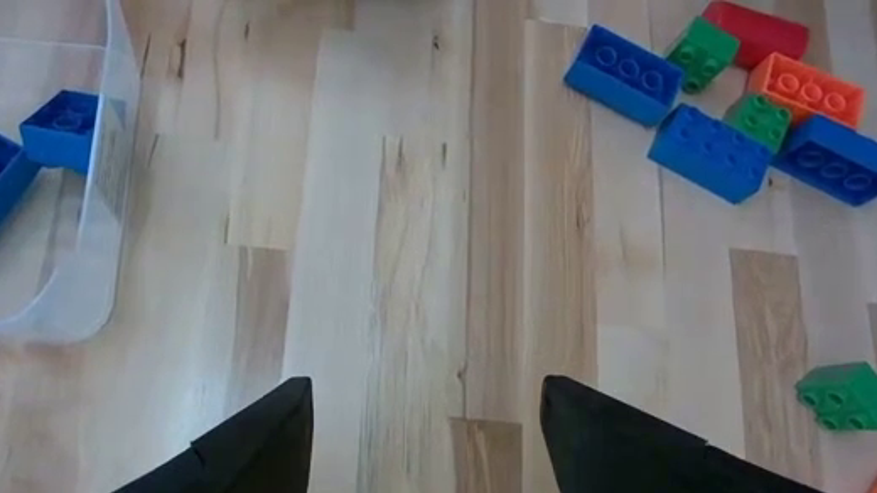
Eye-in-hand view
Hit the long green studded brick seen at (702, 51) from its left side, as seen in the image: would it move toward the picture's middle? no
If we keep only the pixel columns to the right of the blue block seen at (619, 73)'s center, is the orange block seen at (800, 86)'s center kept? yes
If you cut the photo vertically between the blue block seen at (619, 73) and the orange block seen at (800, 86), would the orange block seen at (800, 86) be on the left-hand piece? no
